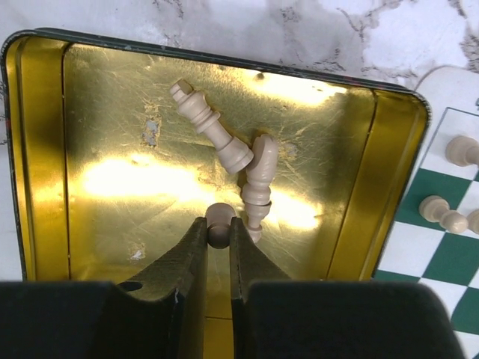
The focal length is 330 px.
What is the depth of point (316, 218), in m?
0.204
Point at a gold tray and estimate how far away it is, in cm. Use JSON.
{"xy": [119, 175], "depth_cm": 18.9}
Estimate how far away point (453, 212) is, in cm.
18.4
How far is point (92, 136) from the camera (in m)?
0.180
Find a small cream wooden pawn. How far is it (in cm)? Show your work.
Position in the image: (434, 209)
Endpoints: (423, 200), (463, 231)
Size in the image = √((463 − 423)² + (231 − 200)²) = 51 px
True size ≈ 2.8 cm
Depth = focal length × true size / size in the image = 330 × 2.8 / 51 = 18.1 cm
